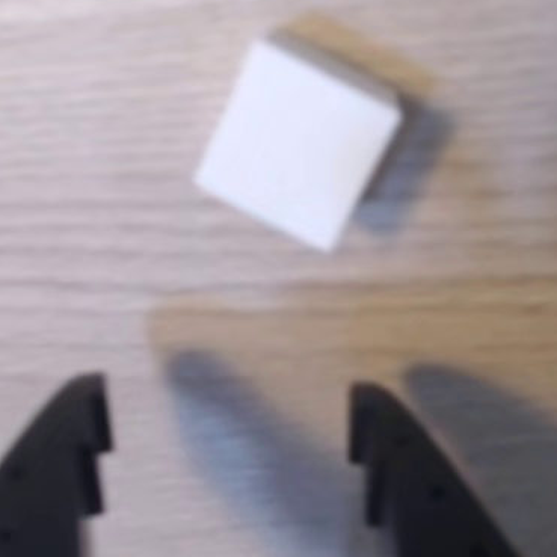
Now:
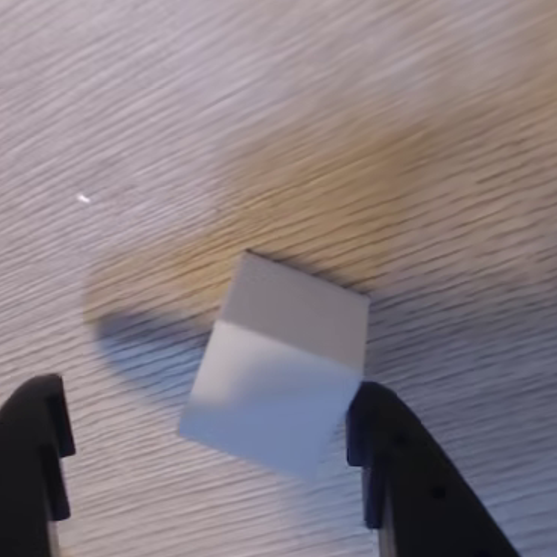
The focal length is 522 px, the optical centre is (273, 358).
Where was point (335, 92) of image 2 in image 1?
out of view
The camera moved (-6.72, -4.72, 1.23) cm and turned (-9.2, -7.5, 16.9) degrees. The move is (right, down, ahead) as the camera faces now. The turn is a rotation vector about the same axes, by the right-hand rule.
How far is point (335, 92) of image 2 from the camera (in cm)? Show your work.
Same point in image 1: out of view, so can't triangulate
Depth by eye ≈ 10.3 cm
